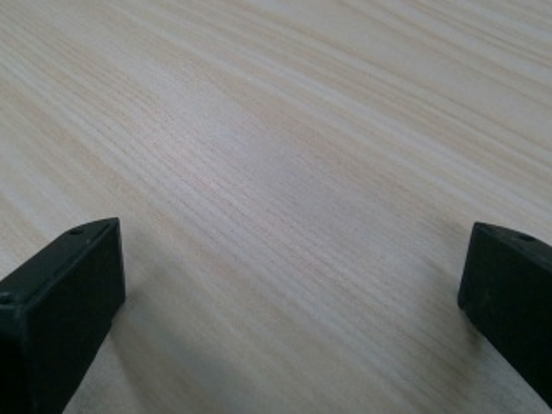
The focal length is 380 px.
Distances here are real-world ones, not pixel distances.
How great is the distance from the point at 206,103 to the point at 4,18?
0.097m

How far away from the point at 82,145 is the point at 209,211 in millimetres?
50

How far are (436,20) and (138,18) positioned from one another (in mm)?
121

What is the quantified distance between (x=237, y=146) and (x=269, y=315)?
55mm

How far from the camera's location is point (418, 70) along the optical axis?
144mm

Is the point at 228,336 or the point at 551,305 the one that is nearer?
the point at 551,305

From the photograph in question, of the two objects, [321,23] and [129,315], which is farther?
[321,23]

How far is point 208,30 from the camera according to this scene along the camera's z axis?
0.486 feet

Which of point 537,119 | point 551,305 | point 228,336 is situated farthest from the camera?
point 537,119

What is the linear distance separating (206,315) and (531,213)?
0.101 metres

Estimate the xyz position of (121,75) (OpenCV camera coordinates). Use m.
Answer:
(-0.057, -0.049, 0.136)

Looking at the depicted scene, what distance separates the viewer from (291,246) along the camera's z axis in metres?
0.110

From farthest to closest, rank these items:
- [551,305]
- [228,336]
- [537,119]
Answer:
[537,119], [228,336], [551,305]

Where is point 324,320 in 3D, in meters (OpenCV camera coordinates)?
(0.013, 0.030, 0.101)

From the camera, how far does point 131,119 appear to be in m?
0.127

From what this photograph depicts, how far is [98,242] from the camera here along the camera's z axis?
2.86 inches

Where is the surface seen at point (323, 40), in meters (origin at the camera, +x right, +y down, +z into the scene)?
(0.018, -0.065, 0.148)

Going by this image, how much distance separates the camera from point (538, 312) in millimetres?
69

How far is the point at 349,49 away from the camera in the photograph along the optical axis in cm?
14.7

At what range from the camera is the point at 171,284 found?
103mm

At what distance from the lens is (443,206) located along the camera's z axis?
11.8 centimetres

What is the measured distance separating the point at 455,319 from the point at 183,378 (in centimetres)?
7.2
